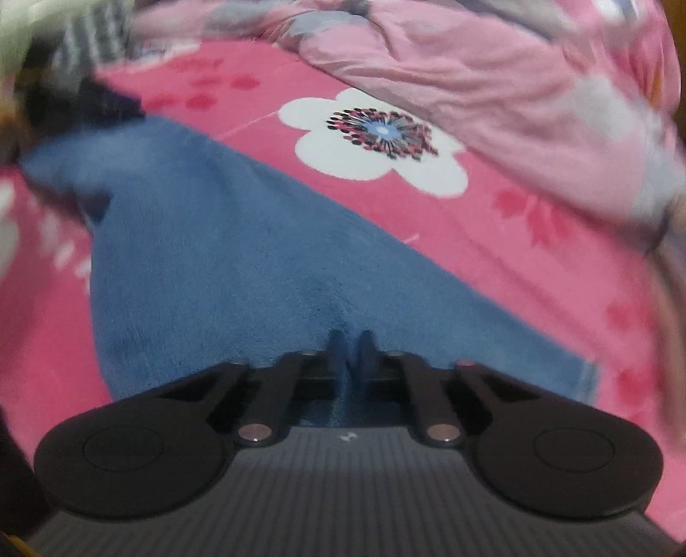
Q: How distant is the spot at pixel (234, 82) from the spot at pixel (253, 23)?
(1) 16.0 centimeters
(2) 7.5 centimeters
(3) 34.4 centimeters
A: 3
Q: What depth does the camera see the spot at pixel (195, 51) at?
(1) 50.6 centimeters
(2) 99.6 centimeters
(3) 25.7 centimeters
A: 1
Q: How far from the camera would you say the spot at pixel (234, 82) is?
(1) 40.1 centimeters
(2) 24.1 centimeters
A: 1
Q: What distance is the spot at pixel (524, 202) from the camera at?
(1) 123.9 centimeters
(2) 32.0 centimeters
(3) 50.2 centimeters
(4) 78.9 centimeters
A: 2
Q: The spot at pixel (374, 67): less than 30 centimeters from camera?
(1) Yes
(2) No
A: 2
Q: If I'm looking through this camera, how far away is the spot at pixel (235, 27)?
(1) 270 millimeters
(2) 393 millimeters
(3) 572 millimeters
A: 3
